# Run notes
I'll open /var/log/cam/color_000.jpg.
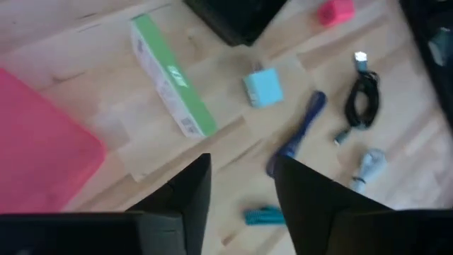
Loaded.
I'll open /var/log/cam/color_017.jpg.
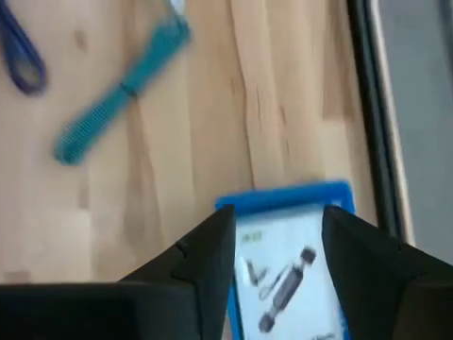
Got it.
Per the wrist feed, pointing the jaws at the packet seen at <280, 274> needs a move down.
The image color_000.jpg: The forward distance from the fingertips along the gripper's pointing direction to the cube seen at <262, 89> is 193 mm.
